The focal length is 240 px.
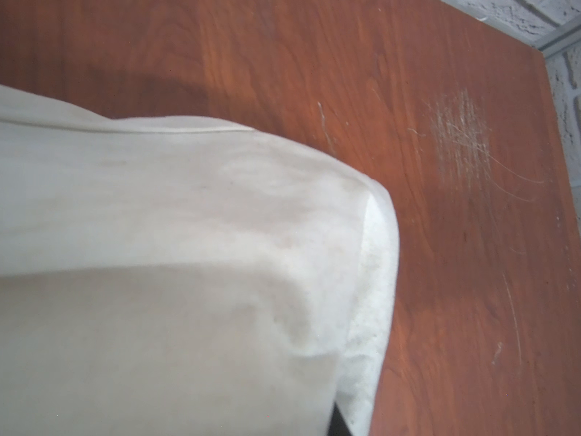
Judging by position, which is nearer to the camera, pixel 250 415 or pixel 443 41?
pixel 250 415

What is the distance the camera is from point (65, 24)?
0.133 metres

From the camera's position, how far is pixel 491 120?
33.9cm

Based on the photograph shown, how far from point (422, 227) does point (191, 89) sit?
0.760ft

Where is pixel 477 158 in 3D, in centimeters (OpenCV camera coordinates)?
(22.5, -6.7, 31.2)

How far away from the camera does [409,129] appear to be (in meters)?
0.260

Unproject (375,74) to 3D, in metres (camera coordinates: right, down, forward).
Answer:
(0.082, -0.131, 0.248)

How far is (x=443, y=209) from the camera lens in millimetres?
268

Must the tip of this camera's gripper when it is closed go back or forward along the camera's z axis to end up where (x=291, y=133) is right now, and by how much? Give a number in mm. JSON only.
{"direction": "forward", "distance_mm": 99}

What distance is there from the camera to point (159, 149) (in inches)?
5.27

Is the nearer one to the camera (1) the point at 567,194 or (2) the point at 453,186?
(2) the point at 453,186

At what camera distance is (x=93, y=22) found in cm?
14.0

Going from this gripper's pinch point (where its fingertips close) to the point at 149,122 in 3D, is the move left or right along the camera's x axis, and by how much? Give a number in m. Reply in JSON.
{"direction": "left", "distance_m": 0.076}

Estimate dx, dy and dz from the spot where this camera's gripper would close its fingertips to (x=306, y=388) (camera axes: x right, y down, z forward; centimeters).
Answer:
(1.0, -0.5, -2.1)

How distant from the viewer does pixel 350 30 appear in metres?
0.241

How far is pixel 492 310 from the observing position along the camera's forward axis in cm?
28.5

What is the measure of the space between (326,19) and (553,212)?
0.420 metres

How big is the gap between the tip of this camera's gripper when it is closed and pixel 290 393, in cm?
5.5

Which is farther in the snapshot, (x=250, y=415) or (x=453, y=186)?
(x=453, y=186)

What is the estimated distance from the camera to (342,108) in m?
0.222

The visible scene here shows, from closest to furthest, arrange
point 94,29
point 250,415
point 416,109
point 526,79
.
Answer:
point 250,415 → point 94,29 → point 416,109 → point 526,79

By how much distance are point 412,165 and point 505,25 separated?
1.208 feet

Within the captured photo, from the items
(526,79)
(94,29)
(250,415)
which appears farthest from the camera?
(526,79)

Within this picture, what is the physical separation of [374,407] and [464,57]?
0.388 metres

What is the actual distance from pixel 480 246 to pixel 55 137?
1.247ft

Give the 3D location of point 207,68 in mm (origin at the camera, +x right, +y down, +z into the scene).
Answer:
(-58, -96, 168)

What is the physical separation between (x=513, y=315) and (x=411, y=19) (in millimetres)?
343
